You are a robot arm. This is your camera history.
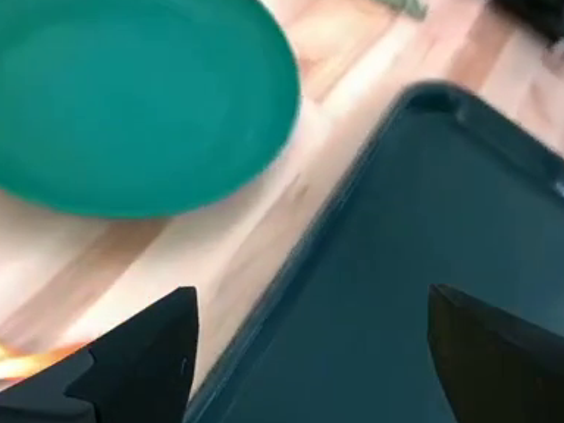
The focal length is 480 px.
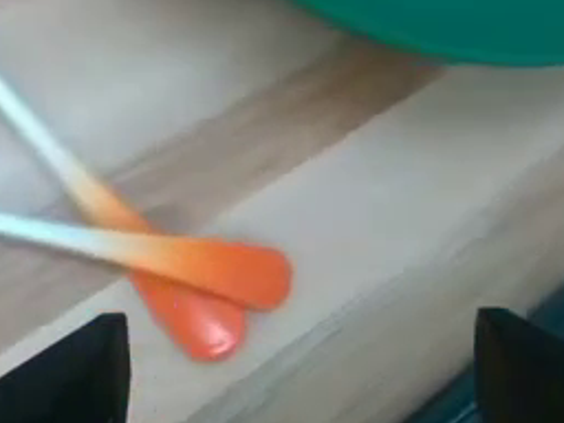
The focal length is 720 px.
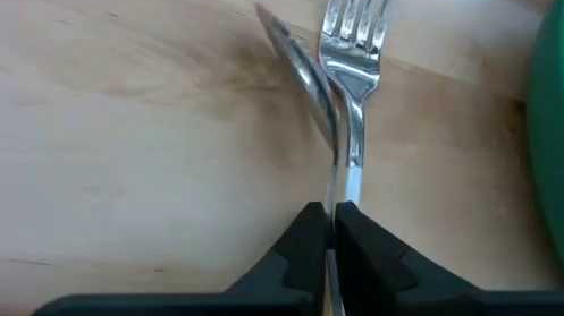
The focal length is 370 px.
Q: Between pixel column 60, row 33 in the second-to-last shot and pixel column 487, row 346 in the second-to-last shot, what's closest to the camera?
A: pixel column 487, row 346 in the second-to-last shot
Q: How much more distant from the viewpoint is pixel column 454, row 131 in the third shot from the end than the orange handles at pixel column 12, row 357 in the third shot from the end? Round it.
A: 20 cm
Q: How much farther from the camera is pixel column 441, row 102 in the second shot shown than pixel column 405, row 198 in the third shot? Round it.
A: 12 cm
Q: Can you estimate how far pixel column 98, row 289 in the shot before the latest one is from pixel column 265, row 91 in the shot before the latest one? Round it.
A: 9 cm
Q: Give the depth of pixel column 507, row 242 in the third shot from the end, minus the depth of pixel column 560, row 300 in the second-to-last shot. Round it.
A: 17 cm
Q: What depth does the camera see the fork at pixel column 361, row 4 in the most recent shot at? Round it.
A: 16 cm
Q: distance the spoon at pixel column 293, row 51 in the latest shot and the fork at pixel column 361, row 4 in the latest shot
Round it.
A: 5 cm
